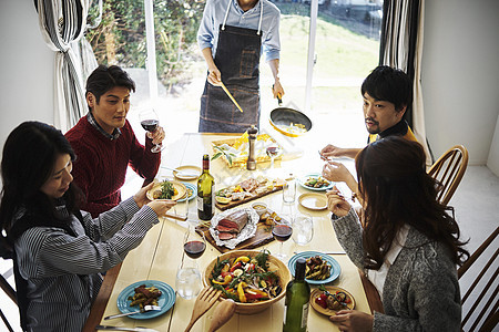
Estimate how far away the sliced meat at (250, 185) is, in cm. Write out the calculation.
Endpoints: (241, 188), (257, 181)
Physical size ~ 8.4 cm
Size in pixels = sqrt((257 - 241)**2 + (188 - 181)**2) = 17 px
Focal length ~ 460 px
Depth = focal length * physical size / size in pixels = 460 * 8.4 / 17 = 227.3 cm
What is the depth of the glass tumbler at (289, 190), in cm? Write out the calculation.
Endpoints: (289, 174), (288, 203)
Physical size ~ 13.5 cm
Size in pixels = sqrt((289 - 288)**2 + (203 - 174)**2) = 29 px
Depth = focal length * physical size / size in pixels = 460 * 13.5 / 29 = 214.1 cm
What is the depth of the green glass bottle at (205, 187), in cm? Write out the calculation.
Endpoints: (206, 154), (205, 221)
Physical size ~ 28.3 cm
Size in pixels = sqrt((206 - 205)**2 + (221 - 154)**2) = 67 px
Depth = focal length * physical size / size in pixels = 460 * 28.3 / 67 = 194.3 cm
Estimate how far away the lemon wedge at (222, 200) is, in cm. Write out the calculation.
Endpoints: (215, 198), (230, 201)
Physical size ~ 7.1 cm
Size in pixels = sqrt((230 - 215)**2 + (201 - 198)**2) = 15 px
Depth = focal length * physical size / size in pixels = 460 * 7.1 / 15 = 217.7 cm
